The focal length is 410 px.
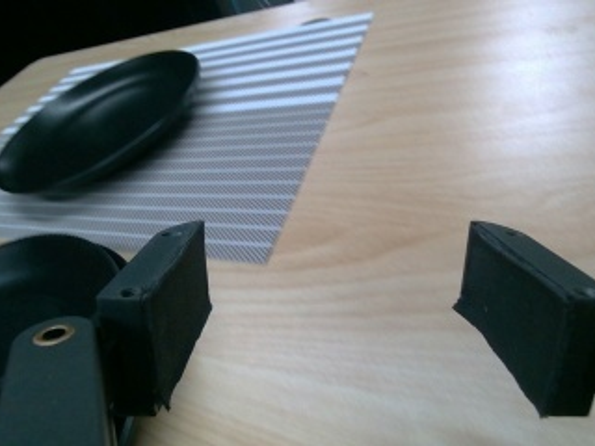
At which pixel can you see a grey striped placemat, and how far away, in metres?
(227, 177), 0.290 metres

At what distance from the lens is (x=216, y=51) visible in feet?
1.506

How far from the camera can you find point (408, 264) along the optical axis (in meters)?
0.196

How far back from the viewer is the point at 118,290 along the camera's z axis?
7.0 centimetres

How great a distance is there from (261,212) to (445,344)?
13.4 cm

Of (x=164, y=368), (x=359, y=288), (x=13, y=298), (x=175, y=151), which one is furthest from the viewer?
(x=175, y=151)

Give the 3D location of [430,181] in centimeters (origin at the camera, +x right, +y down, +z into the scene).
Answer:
(7.5, -2.3, 22.6)

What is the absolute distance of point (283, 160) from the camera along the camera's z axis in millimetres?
282

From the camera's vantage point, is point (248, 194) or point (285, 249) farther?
point (248, 194)

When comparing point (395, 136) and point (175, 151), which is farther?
point (175, 151)

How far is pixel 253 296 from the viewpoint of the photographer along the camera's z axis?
0.700 feet

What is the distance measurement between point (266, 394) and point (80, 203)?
0.805 ft

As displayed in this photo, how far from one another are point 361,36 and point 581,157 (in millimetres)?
232

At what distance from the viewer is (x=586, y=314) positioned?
0.214ft

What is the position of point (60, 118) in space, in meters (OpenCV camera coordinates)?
(-0.252, -0.112, 0.430)

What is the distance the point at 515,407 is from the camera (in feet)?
0.467

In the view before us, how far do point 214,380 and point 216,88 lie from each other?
0.293 metres

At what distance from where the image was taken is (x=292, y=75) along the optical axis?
361 millimetres
